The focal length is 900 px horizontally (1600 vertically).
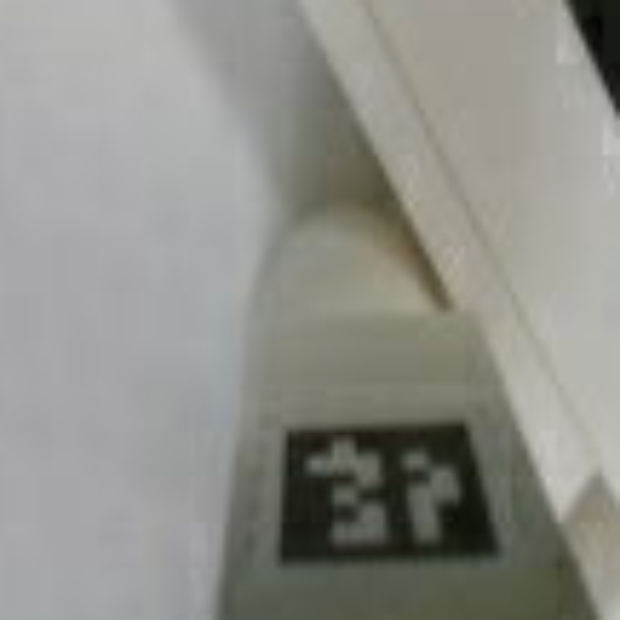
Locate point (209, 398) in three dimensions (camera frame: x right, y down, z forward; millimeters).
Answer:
(-17, 8, 154)

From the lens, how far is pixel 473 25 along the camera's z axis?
12.4 centimetres

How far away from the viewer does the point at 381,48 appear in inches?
4.85

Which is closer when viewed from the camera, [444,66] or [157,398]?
[444,66]

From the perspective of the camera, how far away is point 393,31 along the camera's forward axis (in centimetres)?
12.3

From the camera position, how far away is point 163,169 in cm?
14.7

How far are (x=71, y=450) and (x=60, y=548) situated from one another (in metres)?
0.010

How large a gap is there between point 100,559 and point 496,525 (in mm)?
94

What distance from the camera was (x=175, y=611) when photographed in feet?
0.523

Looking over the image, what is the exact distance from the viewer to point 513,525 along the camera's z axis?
0.080 metres

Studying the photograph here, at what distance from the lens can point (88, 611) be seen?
15.8 centimetres

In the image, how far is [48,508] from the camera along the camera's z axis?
0.154 m

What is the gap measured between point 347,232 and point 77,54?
45mm

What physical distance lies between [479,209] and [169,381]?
56 mm

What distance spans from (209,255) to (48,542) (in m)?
0.039

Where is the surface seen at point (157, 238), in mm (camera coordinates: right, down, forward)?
(-25, -7, 149)

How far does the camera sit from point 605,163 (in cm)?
12.9

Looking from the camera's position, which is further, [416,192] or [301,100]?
[301,100]

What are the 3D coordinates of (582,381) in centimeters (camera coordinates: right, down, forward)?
(4.1, 0.6, 13.4)
